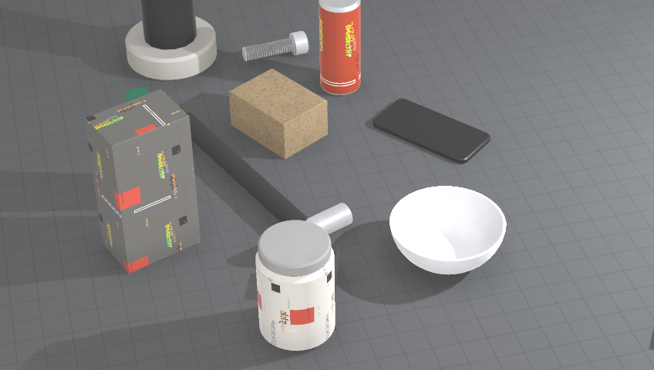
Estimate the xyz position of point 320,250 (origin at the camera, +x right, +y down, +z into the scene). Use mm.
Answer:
(-7, 66, 1395)

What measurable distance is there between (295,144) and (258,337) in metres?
0.323

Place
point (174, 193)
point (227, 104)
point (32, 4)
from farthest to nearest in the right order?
point (32, 4) > point (227, 104) > point (174, 193)

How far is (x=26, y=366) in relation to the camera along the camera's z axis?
144.1cm

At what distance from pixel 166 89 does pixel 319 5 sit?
0.795ft

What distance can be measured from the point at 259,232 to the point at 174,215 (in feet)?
0.365

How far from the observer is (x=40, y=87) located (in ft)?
6.037

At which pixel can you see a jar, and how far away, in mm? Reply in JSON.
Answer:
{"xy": [295, 285], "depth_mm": 1388}

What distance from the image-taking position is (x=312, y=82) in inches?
72.48

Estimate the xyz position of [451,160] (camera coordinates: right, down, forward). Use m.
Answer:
(0.153, -0.030, 1.705)

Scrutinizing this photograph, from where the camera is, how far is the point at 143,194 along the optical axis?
1.500 meters

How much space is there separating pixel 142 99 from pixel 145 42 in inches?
14.65

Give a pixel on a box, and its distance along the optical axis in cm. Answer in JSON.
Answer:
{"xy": [278, 113], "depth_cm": 169.5}

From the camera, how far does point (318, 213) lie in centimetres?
163.0

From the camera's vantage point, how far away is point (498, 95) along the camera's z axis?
181.2cm

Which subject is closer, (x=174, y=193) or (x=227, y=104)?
(x=174, y=193)

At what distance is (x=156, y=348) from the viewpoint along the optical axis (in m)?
1.459

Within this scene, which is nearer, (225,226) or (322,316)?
(322,316)

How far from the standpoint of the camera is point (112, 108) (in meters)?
1.492
